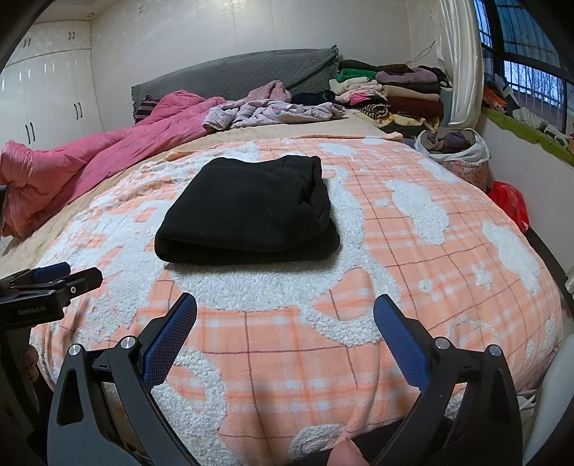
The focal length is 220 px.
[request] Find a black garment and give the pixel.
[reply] [251, 212]
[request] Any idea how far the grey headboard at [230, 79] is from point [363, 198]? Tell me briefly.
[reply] The estimated distance from point [363, 198] to the grey headboard at [230, 79] is 205.4 cm.
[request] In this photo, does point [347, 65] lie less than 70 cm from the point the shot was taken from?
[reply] no
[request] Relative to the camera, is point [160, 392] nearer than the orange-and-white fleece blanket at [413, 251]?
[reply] yes
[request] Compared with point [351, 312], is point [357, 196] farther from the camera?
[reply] yes
